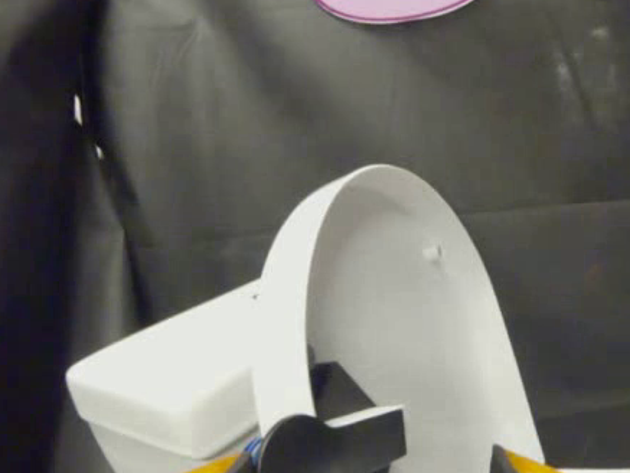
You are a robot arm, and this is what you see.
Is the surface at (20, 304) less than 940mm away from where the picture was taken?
yes
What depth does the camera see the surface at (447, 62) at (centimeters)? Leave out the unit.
58.2
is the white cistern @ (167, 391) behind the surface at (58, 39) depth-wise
no
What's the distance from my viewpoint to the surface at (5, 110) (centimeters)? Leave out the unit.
44.2
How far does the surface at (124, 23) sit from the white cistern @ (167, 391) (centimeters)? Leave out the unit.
69.0
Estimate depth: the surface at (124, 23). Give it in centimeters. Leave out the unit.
63.9
